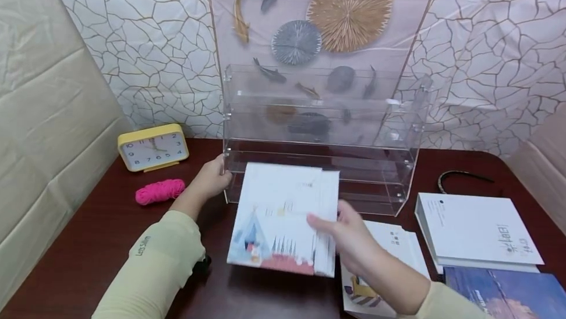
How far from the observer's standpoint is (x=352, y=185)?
2.252 ft

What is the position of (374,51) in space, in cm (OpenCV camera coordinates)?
(18.3, -24.1, 55.6)

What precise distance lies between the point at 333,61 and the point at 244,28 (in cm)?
19.5

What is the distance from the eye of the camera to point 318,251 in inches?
16.84

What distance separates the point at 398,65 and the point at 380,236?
38.0cm

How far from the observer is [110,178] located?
66.0 cm

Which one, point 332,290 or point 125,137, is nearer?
point 332,290

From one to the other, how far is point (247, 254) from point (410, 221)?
0.355 m

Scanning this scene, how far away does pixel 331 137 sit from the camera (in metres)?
0.747

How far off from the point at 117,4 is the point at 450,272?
79.0 cm

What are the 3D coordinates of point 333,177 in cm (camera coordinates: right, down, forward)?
(8.3, 3.2, 46.9)

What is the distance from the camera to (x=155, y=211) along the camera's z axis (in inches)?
24.12

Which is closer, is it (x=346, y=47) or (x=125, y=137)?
(x=346, y=47)

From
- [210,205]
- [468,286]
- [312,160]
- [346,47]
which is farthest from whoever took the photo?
[312,160]

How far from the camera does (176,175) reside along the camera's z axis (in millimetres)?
678

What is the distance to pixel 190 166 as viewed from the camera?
0.703 meters

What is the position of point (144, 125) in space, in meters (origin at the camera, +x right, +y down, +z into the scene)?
(-0.379, -0.104, 0.746)

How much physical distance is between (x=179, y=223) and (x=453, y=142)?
706mm

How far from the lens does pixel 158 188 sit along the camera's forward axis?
0.595 m

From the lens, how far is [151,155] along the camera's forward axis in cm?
67.3

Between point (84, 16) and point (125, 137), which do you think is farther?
point (125, 137)

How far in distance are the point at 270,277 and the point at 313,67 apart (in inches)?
18.01

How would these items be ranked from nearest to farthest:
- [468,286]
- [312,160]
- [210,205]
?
1. [468,286]
2. [210,205]
3. [312,160]
